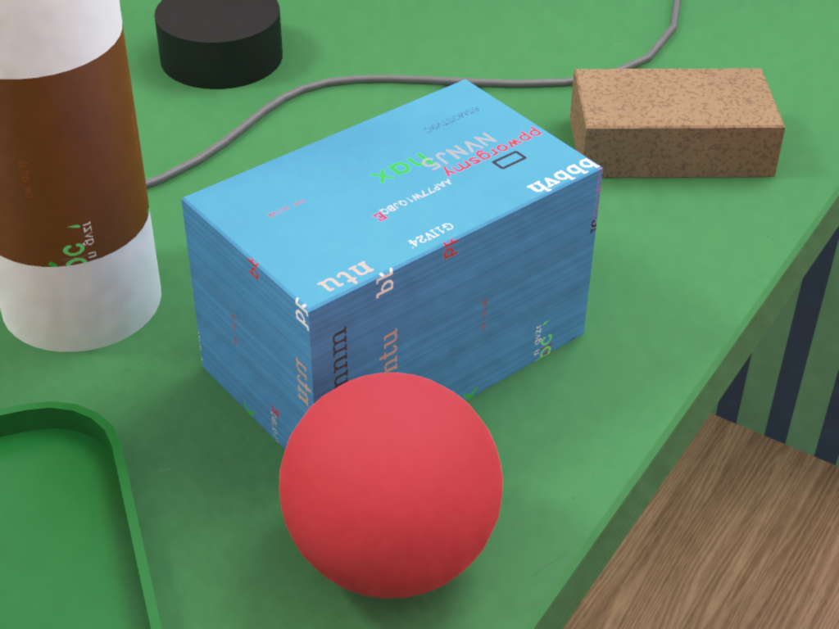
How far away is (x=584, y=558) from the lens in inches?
17.34

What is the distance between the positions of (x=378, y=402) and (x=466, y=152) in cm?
11.5

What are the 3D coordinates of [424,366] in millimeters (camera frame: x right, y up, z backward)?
(2, -17, -462)

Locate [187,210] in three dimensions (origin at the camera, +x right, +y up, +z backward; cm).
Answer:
(-7.6, 3.4, -45.2)

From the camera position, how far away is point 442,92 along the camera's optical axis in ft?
1.64

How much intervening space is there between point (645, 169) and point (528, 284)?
0.14m

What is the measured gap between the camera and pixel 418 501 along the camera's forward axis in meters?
0.38

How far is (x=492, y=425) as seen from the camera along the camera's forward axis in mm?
480

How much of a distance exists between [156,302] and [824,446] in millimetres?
975

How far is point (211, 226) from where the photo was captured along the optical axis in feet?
1.45

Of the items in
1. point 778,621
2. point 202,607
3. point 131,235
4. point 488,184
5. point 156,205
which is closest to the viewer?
point 202,607

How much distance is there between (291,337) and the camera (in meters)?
0.43

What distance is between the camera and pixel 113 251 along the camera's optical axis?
0.49m

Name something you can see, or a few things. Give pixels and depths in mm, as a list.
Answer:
- box [677,122]: 579 mm

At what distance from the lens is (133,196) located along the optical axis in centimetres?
48.5

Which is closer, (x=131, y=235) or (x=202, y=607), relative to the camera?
(x=202, y=607)

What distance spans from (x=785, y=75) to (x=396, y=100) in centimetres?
18.6

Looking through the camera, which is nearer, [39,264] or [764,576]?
[39,264]
